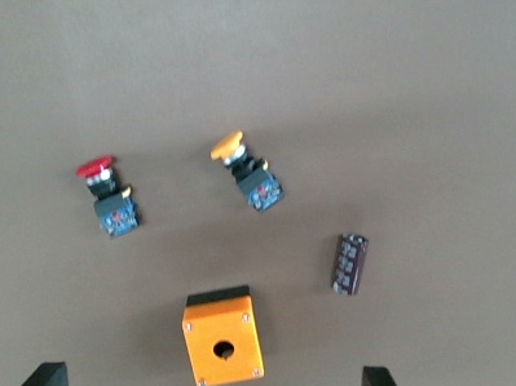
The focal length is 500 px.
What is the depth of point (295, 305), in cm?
56.8
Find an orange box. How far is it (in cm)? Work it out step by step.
Position in the image: (219, 318)
Opposite edges: (213, 292), (230, 382)
Size in the image = √((230 - 213)² + (382 - 292)²) = 92 px
Actual size ≈ 9.5 cm
Depth = focal length × actual size / size in the image = 500 × 9.5 / 92 = 51.6 cm
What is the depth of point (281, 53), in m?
0.497
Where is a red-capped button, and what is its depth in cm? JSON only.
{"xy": [98, 165], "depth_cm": 49.6}
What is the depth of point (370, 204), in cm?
54.1
